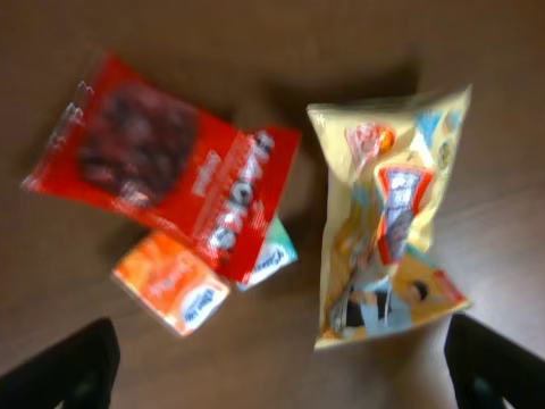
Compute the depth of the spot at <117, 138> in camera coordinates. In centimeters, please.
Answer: 26.2
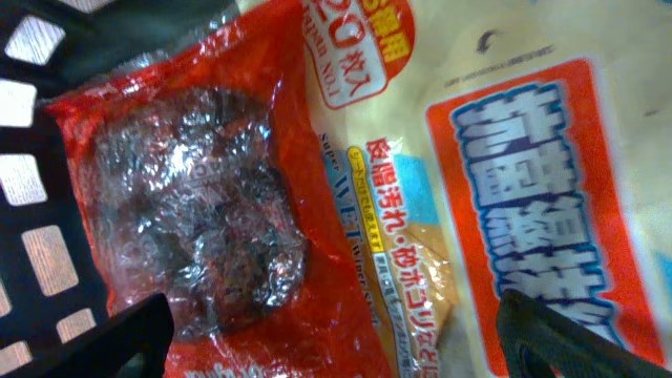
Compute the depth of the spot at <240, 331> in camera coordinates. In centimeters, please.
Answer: 10.5
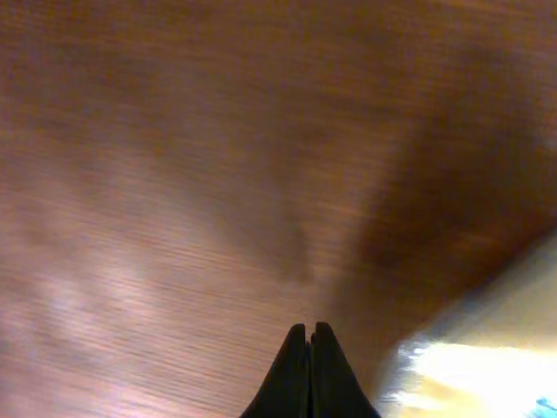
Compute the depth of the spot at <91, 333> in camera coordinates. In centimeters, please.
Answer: 14.1
